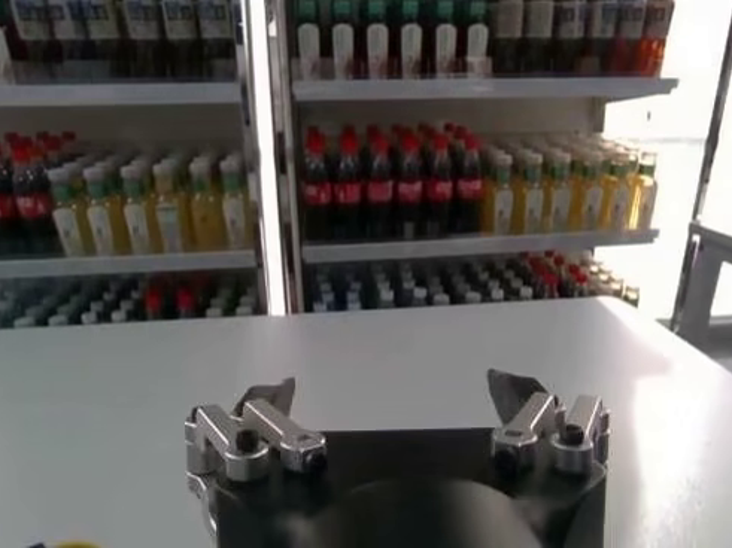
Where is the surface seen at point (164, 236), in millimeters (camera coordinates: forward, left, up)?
(1140, 458, 86)

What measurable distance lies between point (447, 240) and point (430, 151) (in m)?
0.212

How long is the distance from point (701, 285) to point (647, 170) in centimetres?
30.5

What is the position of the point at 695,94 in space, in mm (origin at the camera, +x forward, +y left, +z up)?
(1696, -1159, 631)

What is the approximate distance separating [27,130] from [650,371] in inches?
61.53

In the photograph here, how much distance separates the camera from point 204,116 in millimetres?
1398

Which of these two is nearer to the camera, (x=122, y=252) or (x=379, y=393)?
(x=379, y=393)

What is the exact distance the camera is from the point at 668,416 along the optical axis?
0.422 metres

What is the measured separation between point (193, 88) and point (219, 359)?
731 mm

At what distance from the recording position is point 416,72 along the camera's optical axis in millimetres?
1109

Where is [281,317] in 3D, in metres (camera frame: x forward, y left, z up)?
(0.629, 0.107, -0.056)

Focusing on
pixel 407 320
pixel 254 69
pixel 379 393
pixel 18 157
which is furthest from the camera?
pixel 18 157

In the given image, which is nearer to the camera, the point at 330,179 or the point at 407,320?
the point at 407,320

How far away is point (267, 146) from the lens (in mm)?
977

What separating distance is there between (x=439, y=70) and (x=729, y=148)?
4.670ft

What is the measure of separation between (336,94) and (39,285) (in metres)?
0.954

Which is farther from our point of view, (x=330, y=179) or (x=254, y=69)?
(x=330, y=179)

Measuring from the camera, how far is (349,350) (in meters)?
0.547

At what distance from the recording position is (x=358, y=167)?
3.748 feet

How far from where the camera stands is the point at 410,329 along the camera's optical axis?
0.590 metres

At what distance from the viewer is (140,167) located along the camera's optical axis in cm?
112.3

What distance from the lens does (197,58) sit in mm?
1077

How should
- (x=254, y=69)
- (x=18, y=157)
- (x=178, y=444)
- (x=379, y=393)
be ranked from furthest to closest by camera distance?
(x=18, y=157) > (x=254, y=69) > (x=379, y=393) > (x=178, y=444)
